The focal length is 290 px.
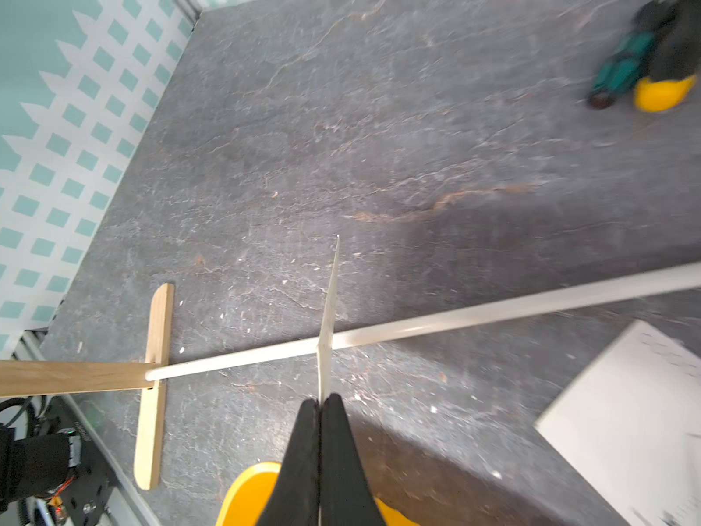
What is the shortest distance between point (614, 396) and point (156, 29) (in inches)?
35.33

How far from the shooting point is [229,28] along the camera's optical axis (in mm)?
531

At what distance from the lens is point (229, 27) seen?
53.2 cm

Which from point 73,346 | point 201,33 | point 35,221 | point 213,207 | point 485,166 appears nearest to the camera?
point 485,166

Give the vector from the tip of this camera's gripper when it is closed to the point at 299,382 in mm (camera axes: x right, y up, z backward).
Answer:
(-42, -64, -199)

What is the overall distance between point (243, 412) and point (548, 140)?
38.2cm

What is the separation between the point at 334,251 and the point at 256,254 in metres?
0.107

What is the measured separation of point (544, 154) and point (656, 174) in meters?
0.072

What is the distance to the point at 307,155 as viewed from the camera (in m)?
0.374

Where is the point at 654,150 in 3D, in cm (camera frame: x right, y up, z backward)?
(23.0, 8.1, -25.1)

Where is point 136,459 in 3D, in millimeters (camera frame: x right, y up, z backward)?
(-253, -215, -324)

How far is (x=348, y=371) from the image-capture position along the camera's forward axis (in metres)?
0.282

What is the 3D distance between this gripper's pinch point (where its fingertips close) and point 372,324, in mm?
193

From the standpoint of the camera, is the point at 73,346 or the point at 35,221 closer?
the point at 73,346

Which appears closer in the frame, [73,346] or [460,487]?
[460,487]

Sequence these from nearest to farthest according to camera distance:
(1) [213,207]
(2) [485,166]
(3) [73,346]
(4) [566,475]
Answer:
1. (4) [566,475]
2. (2) [485,166]
3. (1) [213,207]
4. (3) [73,346]

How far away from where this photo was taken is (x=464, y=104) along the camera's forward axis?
12.45 inches

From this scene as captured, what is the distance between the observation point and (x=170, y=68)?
633mm

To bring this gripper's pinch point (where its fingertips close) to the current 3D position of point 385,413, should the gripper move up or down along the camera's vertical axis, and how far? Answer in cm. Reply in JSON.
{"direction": "down", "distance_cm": 7.2}

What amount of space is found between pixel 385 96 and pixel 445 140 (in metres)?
0.098

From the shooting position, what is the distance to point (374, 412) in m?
0.265

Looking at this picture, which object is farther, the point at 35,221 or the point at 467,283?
the point at 35,221

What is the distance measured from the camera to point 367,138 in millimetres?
347

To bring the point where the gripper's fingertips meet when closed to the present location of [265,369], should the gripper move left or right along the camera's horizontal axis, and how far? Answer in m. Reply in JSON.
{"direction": "left", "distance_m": 0.082}

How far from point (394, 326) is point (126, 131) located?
2.272 ft

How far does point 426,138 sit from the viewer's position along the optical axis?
32.1 cm

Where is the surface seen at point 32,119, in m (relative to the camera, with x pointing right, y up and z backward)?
(-0.564, 0.237, -0.451)
